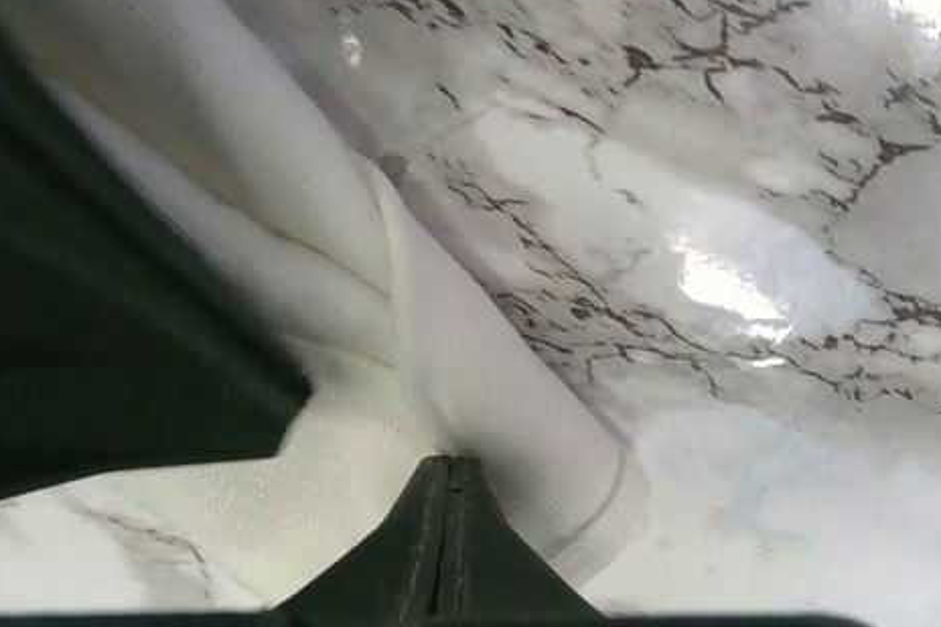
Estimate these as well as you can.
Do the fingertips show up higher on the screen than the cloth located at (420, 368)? no
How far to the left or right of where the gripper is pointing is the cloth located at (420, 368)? left by 0.5 centimeters
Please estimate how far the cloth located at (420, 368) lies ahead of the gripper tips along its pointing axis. 1.0 centimeters
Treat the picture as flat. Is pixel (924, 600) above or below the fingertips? below
